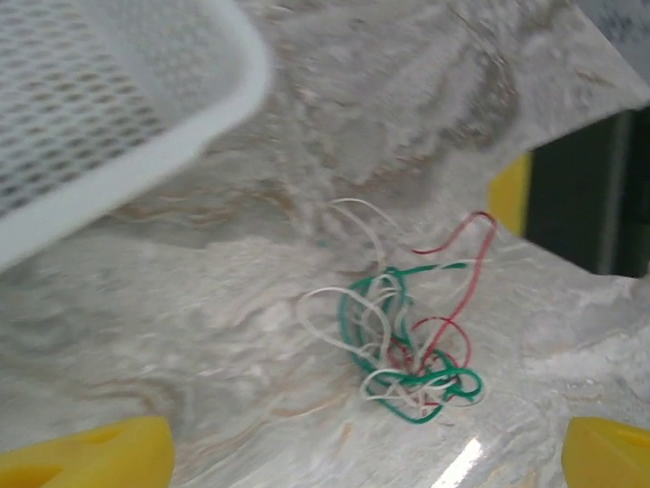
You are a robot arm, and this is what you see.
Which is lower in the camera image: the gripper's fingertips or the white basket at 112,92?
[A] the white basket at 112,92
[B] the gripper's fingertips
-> [B]
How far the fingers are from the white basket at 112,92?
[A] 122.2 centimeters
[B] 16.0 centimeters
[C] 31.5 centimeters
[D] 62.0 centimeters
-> [C]
